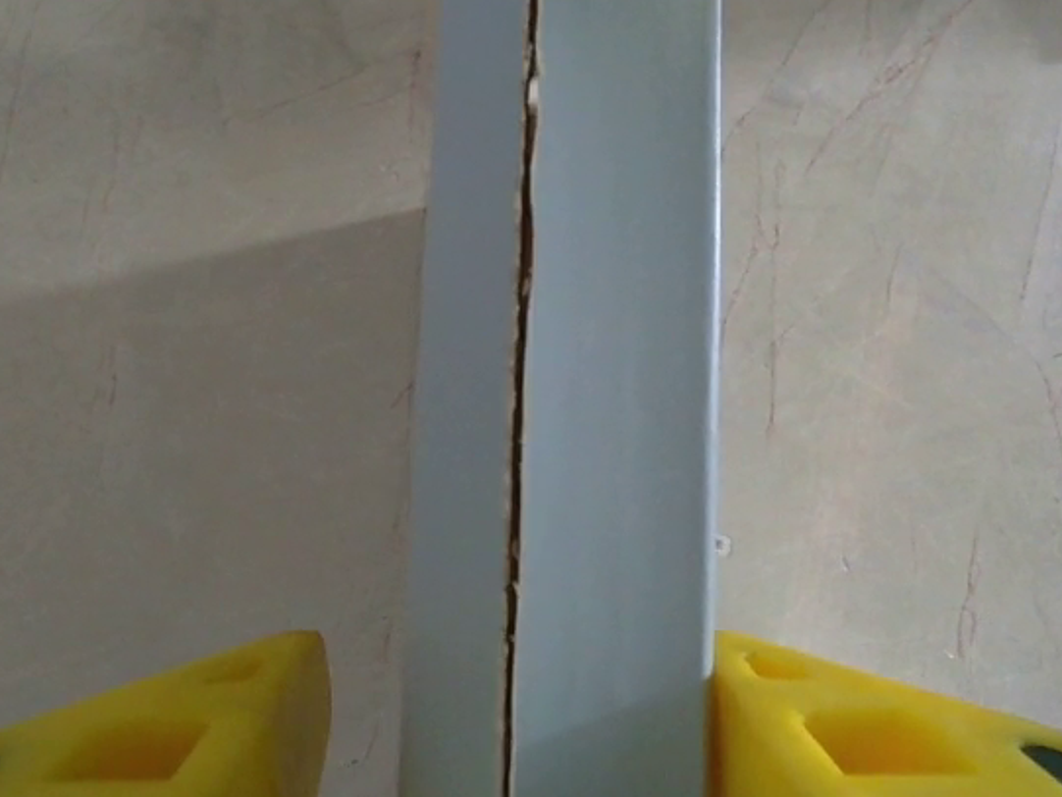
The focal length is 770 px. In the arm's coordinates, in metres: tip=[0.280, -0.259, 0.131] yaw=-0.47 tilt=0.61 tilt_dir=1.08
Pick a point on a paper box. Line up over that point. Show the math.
Paper box: pixel (615, 299)
Going straight down, the gripper lands at: (501, 673)
Error right in the picture ≈ 0.012 m
Error up in the picture ≈ 0.041 m
Picture right, in the arm's axes = (cos(yaw), sin(yaw)) = (cos(-0.47), sin(-0.47)) = (0.892, -0.453)
Picture up, in the arm's axes = (-sin(yaw), cos(yaw)) = (0.453, 0.892)
Move = error right × picture right + error up × picture up = 0.012 × (0.892, -0.453) + 0.041 × (0.453, 0.892) = (0.029, 0.031) m
Goal = tip + move = (0.280, -0.259) + (0.029, 0.031) = (0.309, -0.228) m
Length of the move = √(0.029² + 0.031²) = 0.042 m
Already lined up (within 0.02 m)? 0.042 ≥ 0.02, so no
